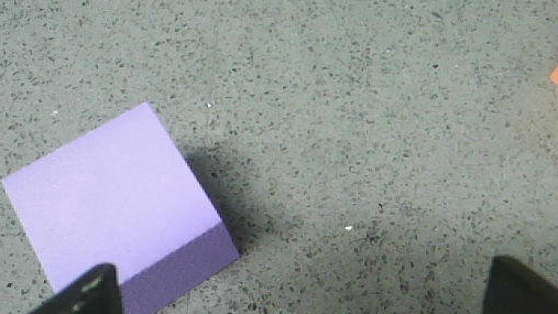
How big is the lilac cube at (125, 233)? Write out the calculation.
Actual span ~ 7.9 cm
Endpoints: (70, 142), (167, 303)
Span in pixels = sqrt((167 - 70)**2 + (303 - 142)**2) = 188 px
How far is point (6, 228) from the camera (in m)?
0.257
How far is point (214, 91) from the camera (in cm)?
28.5
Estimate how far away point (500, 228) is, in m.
0.256
